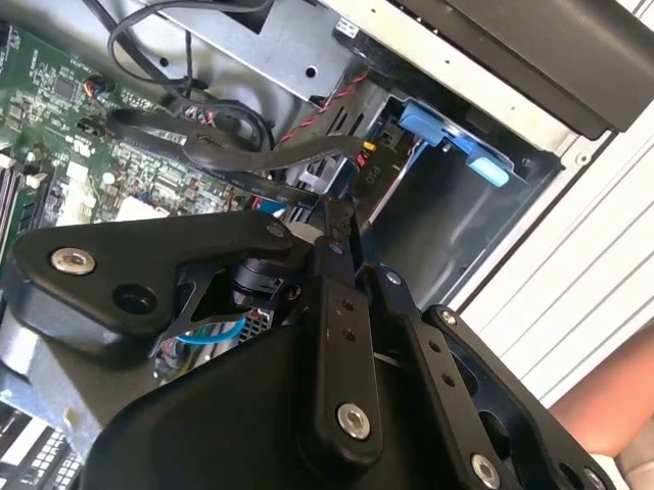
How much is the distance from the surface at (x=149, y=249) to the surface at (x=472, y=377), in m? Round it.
0.08 metres

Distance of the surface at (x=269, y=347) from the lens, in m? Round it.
0.08 metres

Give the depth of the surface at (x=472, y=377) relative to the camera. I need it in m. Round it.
0.10 metres

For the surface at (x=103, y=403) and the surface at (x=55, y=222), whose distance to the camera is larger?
The surface at (x=55, y=222)

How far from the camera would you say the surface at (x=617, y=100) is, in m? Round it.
0.13 metres

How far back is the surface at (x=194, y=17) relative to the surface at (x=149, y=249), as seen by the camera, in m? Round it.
0.10 metres

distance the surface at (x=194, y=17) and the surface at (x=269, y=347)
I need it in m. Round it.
0.17 metres

